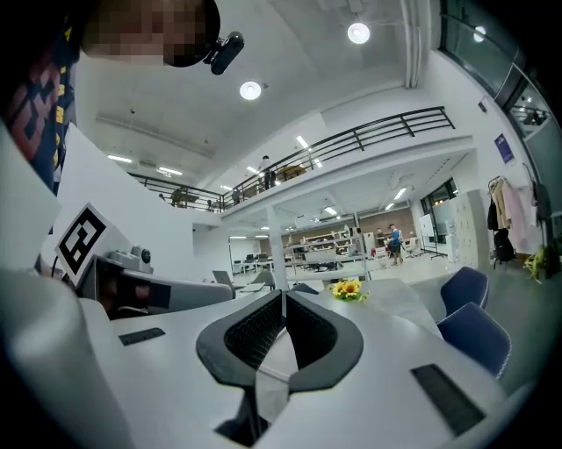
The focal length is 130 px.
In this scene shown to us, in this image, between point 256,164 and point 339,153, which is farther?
point 256,164

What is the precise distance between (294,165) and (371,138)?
203.3 centimetres

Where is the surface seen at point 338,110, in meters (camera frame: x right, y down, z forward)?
(1.550, -3.234, 2.791)

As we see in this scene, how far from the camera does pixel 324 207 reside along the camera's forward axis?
171.41 inches

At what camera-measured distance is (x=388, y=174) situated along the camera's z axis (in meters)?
2.749

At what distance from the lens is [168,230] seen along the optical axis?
196.9 centimetres

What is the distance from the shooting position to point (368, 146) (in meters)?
2.383

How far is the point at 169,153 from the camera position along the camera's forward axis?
364.9 centimetres

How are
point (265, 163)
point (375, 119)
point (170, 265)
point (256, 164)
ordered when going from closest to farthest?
point (170, 265) < point (375, 119) < point (265, 163) < point (256, 164)

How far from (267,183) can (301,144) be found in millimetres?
1921

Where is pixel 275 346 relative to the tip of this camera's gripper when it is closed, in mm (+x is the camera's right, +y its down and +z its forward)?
(-20, 412, 303)

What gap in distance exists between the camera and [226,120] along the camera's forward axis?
3.181m

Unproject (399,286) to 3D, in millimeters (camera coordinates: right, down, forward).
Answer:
(803, 409, 691)

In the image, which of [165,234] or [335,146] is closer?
[165,234]

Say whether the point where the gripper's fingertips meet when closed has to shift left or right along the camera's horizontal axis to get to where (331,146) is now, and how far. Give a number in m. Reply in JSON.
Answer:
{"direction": "right", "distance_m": 1.208}

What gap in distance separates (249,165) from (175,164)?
3.092 meters

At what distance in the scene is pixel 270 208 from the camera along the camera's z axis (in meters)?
3.548

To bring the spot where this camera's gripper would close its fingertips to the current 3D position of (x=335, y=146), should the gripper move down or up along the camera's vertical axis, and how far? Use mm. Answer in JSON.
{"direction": "up", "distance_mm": 2018}

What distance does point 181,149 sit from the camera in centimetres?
368.9

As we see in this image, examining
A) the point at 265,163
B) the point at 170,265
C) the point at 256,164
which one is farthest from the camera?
the point at 256,164

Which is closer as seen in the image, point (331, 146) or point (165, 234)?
point (165, 234)

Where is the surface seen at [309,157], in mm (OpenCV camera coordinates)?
(695, -1782, 3126)

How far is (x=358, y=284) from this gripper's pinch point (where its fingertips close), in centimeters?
71.1

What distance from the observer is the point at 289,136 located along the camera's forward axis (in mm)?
3797

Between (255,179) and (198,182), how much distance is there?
10.279ft

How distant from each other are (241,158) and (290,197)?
2.635m

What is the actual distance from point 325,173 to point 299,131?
2.128m
